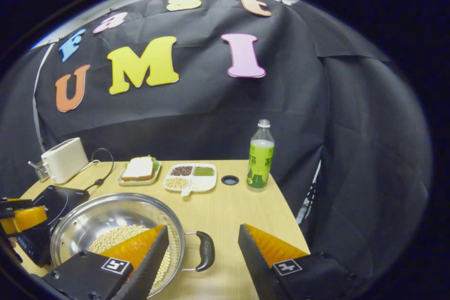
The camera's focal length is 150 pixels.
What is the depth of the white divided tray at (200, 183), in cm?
47.3
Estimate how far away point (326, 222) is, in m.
0.556
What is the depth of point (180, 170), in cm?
53.0
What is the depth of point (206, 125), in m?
0.668
